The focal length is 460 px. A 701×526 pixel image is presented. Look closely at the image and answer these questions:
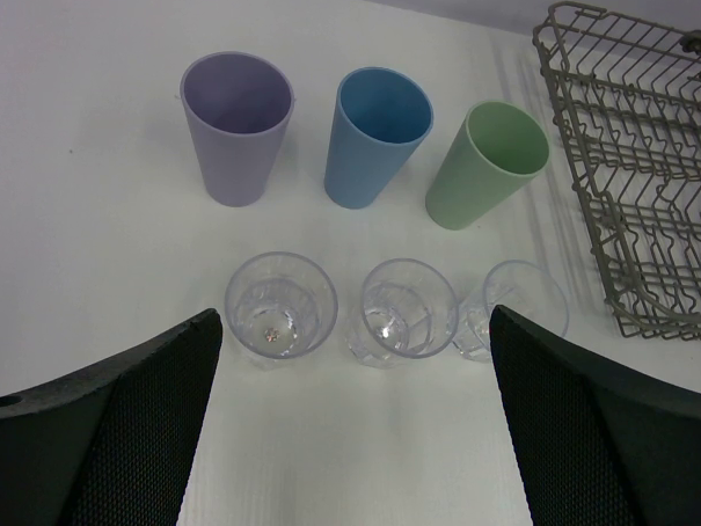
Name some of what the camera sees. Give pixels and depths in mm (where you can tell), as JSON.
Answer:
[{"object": "pale green tumbler", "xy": [489, 167], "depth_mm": 392}, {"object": "blue tumbler", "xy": [379, 137]}, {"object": "lavender tumbler", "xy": [236, 124], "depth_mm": 431}]

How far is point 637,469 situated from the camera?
6.9 centimetres

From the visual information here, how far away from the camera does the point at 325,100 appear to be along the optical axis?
54.1cm

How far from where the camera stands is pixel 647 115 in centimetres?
68.4

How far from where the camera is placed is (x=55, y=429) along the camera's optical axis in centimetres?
6.9

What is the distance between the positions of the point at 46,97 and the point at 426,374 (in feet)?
1.53

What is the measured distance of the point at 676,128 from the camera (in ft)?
2.27

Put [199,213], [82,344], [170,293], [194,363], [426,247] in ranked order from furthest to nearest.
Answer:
[426,247]
[199,213]
[170,293]
[82,344]
[194,363]

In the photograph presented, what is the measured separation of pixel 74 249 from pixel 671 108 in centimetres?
85.5

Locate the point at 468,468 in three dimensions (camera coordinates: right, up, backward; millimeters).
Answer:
(107, -186, -407)

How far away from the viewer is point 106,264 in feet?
1.32

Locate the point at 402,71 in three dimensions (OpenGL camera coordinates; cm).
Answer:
(6.9, 25.3, -59.5)

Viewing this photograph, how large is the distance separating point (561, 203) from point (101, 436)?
0.59m

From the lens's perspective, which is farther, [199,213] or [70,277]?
[199,213]

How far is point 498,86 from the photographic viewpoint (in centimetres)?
63.0

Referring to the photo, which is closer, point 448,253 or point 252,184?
point 252,184

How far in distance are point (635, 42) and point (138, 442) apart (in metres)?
0.90

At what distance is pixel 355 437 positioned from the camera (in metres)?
0.40
